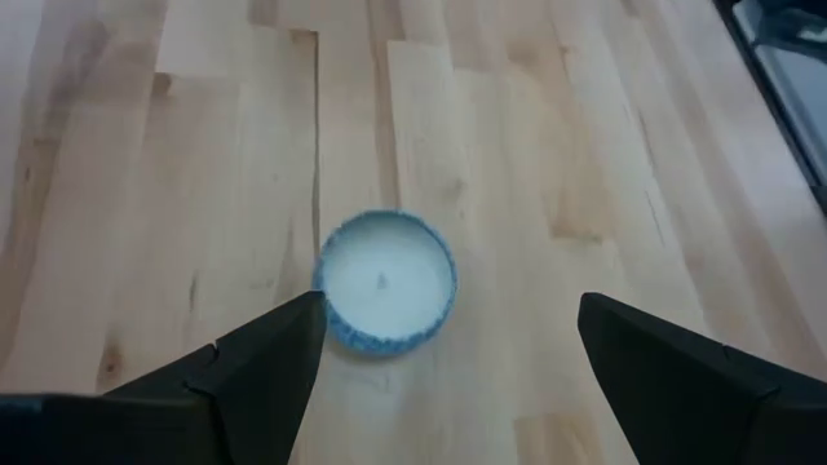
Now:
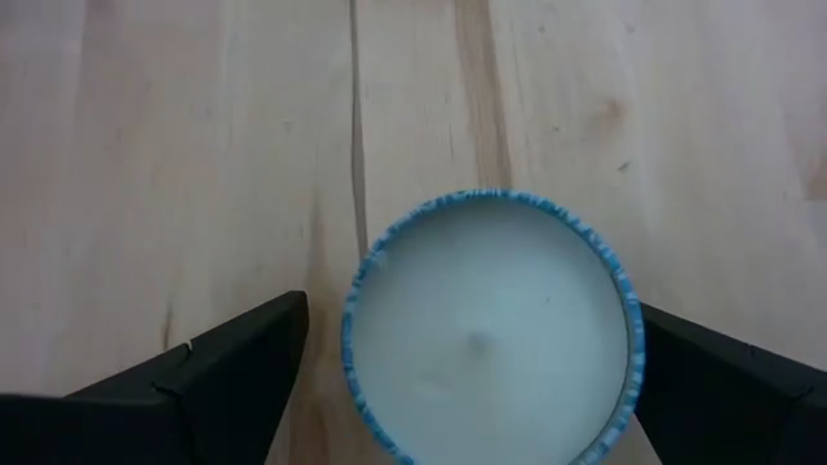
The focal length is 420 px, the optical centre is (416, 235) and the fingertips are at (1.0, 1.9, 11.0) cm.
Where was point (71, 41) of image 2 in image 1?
[140, 108]
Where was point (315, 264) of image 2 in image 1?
[287, 258]
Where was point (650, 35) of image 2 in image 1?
[479, 152]
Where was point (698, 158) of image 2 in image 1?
[504, 214]
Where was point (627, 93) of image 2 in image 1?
[465, 177]
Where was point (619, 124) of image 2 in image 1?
[461, 192]
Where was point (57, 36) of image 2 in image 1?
[130, 104]
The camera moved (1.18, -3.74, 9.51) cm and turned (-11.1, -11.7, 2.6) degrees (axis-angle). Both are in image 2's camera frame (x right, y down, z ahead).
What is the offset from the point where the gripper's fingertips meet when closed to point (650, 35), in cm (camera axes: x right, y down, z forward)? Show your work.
In image 1: (479, 152)
Lens distortion: small
Corrected for the turn = (479, 152) rotated by (11.1, 11.7, -2.6) degrees = (572, 50)
Parallax in x = 572 − 650 = -78 px
Pixels from centre = 572 − 416 = 156 px
Depth = (focal length × move right − pixels from centre × move ahead) ÷ parallax = (420 × 1.18 − 156 × 9.51) ÷ (-78) = (495.6 − 1483.56) ÷ (-78) = -987.96 ÷ (-78) = 12.7 cm
Right of the camera = (x − centre x) × depth ÷ focal length = (650 − 416) × 12.7 ÷ 420 = 7.1 cm
Down from the camera = (y − centre y) × depth ÷ focal length = (35 − 235) × 12.7 ÷ 420 = -6.0 cm
From the fingertips = (right, down, depth) − fingertips = (7.1, -6.0, 12.7) − (1.0, 1.9, 11.0) = (6.1, -7.9, 1.7) cm
Would the fingertips close on that exact spot? no
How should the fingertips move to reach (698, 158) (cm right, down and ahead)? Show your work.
In image 1: (504, 214)
Lens distortion: small
Corrected for the turn = (504, 214) rotated by (11.1, 11.7, -2.6) degrees = (600, 119)
Parallax in x = 600 − 698 = -98 px
Pixels from centre = 600 − 416 = 184 px
Depth = (focal length × move right − pixels from centre × move ahead) ÷ parallax = (420 × 1.18 − 184 × 9.51) ÷ (-98) = (495.6 − 1749.84) ÷ (-98) = -1254.24 ÷ (-98) = 12.8 cm
Right of the camera = (x − centre x) × depth ÷ focal length = (698 − 416) × 12.8 ÷ 420 = 8.6 cm
Down from the camera = (y − centre y) × depth ÷ focal length = (158 − 235) × 12.8 ÷ 420 = -2.3 cm
From the fingertips = (right, down, depth) − fingertips = (8.6, -2.3, 12.8) − (1.0, 1.9, 11.0) = (7.6, -4.2, 1.8) cm
Would the fingertips close on that exact spot? no
